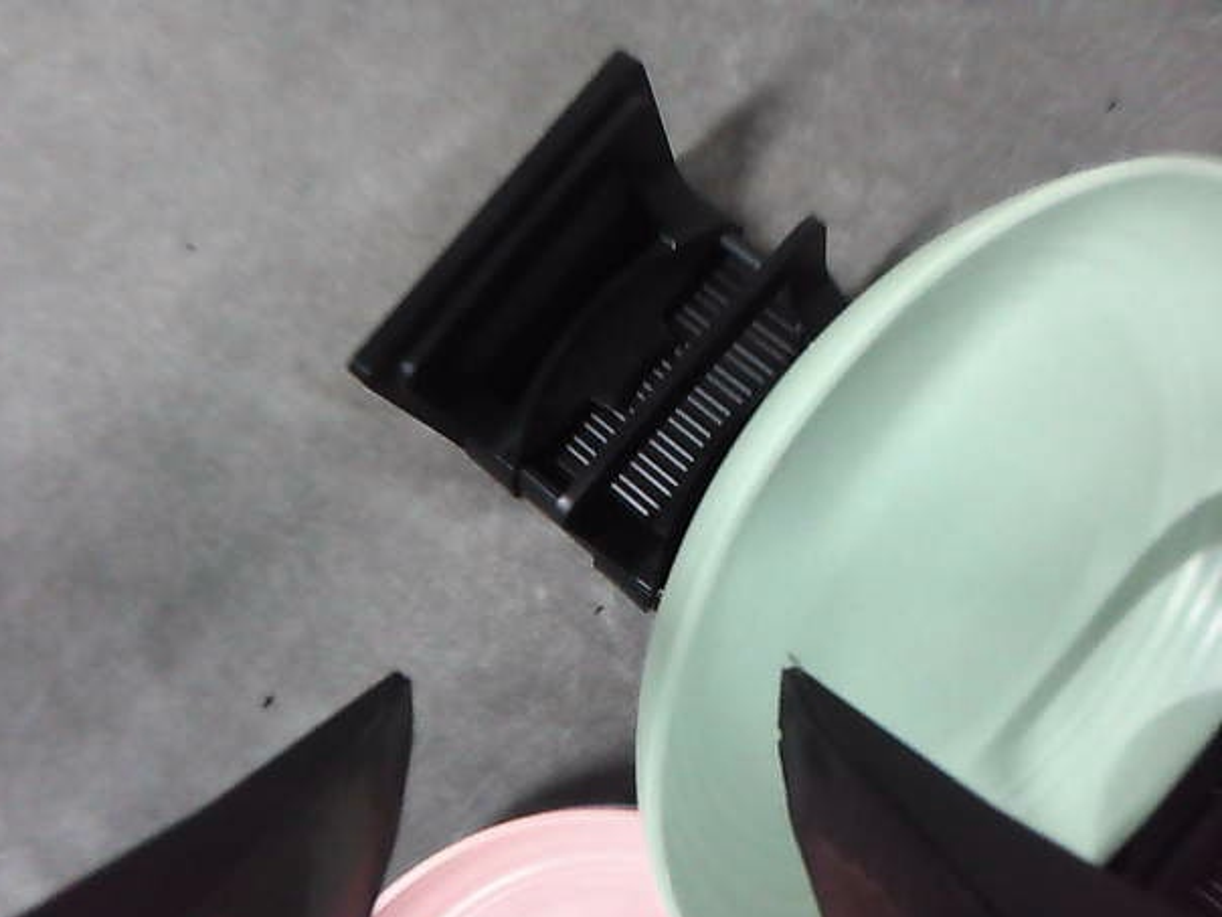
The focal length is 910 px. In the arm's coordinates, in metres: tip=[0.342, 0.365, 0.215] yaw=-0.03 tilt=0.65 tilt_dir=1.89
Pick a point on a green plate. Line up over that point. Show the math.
Green plate: pixel (937, 549)
Spot straight below the gripper: (641, 702)
Error right in the picture: about 0.057 m
Error up in the picture: about 0.036 m
Picture right, in the arm's axes = (cos(yaw), sin(yaw)) = (cos(-0.03), sin(-0.03)) = (1.000, -0.030)
Picture up, in the arm's axes = (-sin(yaw), cos(yaw)) = (0.030, 1.000)
Move = error right * picture right + error up * picture up = 0.057 * (1.000, -0.030) + 0.036 * (0.030, 1.000) = (0.058, 0.034) m
Goal = tip + move = (0.342, 0.365) + (0.058, 0.034) = (0.400, 0.399) m
Length of the move = sqrt(0.058^2 + 0.034^2) = 0.067 m
Lined up before the move (within 0.02 m)? 0.067 >= 0.02, so no
